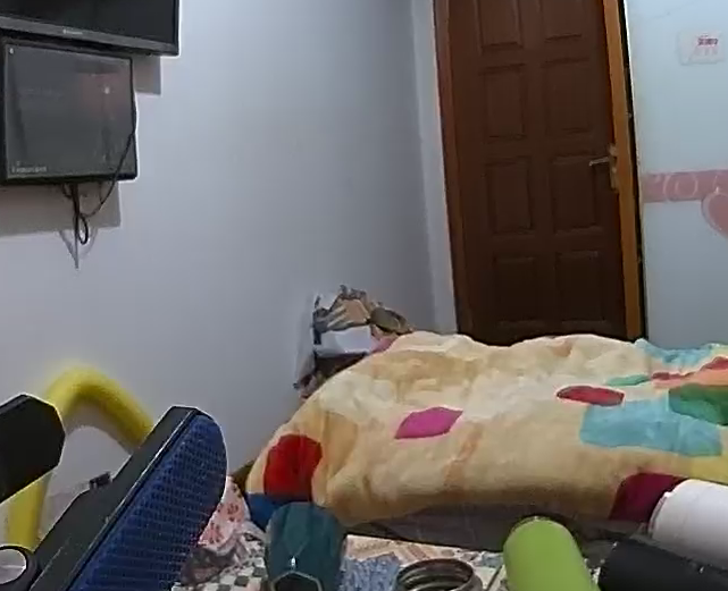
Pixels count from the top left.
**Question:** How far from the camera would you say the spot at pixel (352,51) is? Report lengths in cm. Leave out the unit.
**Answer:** 267.0

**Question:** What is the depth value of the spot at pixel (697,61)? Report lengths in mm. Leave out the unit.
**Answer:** 2074

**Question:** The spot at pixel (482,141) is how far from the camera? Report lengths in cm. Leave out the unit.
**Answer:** 311.7

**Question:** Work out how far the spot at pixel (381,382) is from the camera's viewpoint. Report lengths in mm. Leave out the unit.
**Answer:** 1160

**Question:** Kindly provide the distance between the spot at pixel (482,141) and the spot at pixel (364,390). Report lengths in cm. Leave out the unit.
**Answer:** 221.5

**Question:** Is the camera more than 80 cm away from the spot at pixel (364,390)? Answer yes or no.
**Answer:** yes

